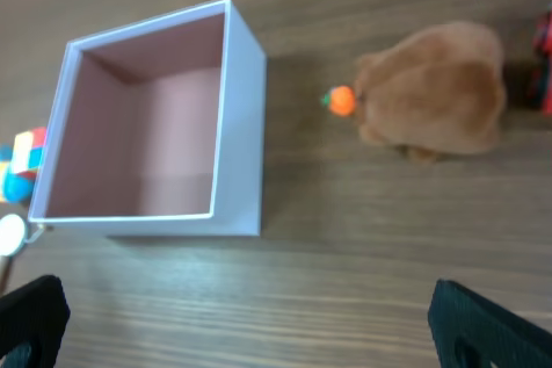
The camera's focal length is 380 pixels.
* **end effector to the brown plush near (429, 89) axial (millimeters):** 165
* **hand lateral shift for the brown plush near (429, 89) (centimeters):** right 12
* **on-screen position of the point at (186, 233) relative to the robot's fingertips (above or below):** above
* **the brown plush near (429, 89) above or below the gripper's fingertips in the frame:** above
